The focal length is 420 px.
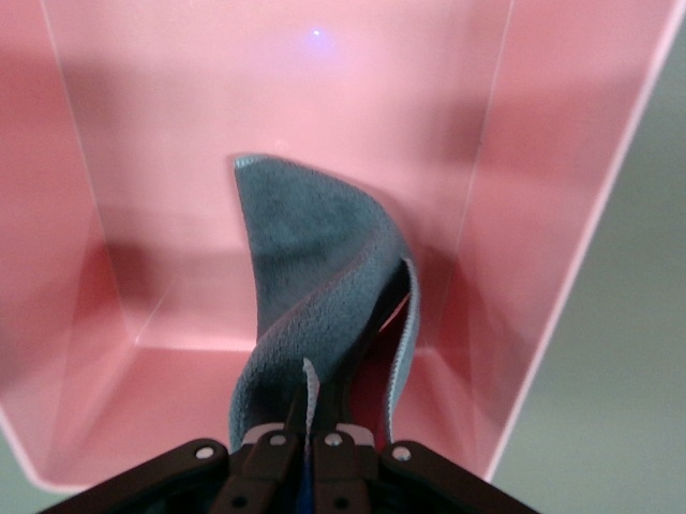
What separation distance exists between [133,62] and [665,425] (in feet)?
1.55

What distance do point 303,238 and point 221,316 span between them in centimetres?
9.0

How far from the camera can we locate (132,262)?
25.9 cm

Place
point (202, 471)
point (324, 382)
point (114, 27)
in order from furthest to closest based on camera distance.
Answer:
point (114, 27), point (324, 382), point (202, 471)

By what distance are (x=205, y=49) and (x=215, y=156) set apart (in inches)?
2.09

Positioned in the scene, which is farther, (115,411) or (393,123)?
(115,411)

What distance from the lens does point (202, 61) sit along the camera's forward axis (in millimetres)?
202

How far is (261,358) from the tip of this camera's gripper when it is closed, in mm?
31

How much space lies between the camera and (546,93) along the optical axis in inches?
6.52

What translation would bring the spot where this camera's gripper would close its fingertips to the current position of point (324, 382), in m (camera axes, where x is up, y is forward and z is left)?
(0.009, 0.005, -0.002)

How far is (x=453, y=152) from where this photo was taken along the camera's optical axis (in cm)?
22.9

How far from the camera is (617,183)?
24.2 cm

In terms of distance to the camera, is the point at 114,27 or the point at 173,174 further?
the point at 173,174

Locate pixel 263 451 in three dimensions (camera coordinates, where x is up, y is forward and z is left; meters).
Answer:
(-0.053, 0.112, 0.022)

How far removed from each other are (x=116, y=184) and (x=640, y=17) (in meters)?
0.25

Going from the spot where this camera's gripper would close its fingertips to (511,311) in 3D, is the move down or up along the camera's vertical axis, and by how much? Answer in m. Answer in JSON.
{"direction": "up", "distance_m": 0.036}

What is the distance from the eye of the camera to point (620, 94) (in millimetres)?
127

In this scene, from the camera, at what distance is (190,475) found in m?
0.10

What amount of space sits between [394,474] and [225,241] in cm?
18.4

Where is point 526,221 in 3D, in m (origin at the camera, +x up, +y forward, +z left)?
(0.016, 0.178, -0.078)

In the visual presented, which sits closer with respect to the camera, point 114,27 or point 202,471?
point 202,471

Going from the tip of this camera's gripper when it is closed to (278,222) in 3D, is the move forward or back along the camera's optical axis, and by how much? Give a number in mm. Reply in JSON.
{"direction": "forward", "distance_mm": 73}

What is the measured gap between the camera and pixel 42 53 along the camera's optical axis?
0.634 feet

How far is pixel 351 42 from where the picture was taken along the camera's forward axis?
0.20m

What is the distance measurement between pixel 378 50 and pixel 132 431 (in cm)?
25.1

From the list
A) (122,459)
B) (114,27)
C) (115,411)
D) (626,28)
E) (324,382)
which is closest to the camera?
(626,28)

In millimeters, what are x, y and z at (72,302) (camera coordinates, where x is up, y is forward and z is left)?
(-24, 230, 153)
